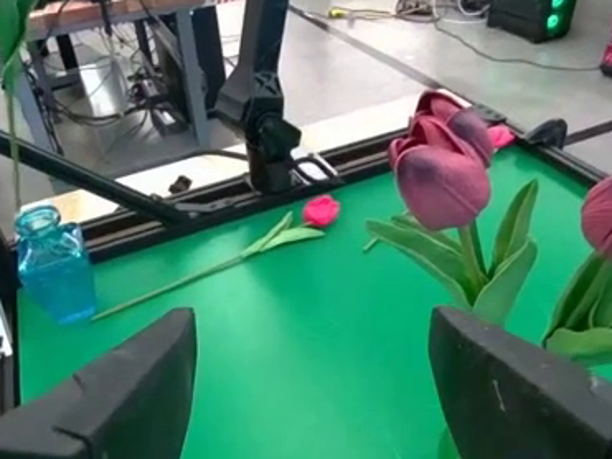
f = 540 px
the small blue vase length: 13 cm
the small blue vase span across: 7 cm
